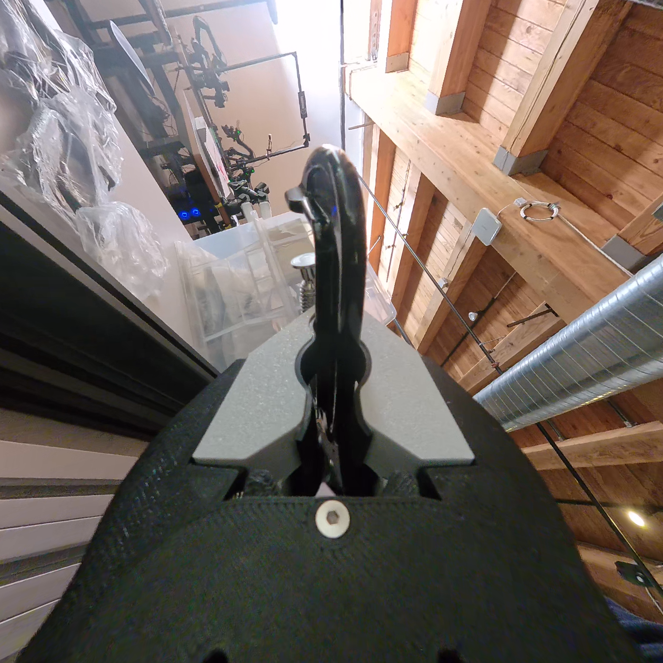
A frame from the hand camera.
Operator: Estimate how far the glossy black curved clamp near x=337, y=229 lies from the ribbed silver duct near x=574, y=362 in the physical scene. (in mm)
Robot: 2346
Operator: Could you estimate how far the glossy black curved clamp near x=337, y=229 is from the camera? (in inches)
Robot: 3.4
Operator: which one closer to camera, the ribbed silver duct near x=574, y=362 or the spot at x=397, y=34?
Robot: ribbed silver duct near x=574, y=362
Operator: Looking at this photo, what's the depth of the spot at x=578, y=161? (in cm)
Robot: 221.8
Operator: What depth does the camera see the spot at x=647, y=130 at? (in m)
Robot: 1.802
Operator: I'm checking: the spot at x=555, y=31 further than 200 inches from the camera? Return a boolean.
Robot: False
